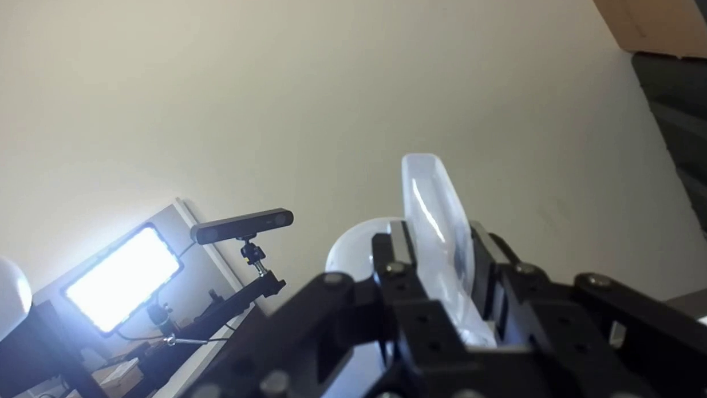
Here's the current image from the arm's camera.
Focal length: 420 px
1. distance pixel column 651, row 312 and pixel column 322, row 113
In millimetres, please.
1250 mm.
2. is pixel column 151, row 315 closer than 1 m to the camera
Yep.
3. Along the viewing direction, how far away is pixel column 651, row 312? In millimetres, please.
108 mm.
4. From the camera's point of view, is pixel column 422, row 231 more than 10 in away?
Nope.
